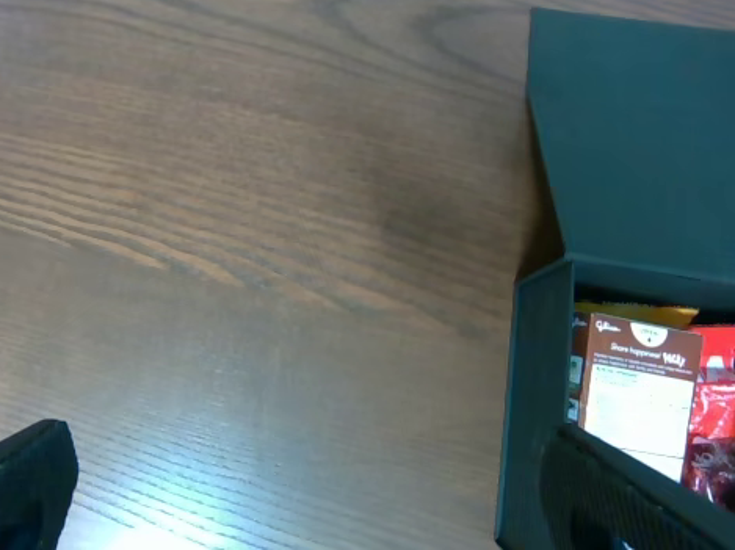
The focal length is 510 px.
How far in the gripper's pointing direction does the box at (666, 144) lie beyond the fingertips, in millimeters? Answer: 300 mm ahead.
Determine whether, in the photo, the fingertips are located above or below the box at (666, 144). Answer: The fingertips appear below the box at (666, 144) in the photo.
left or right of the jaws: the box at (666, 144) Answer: I'm going with right.
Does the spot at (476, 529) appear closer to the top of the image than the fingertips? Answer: No.
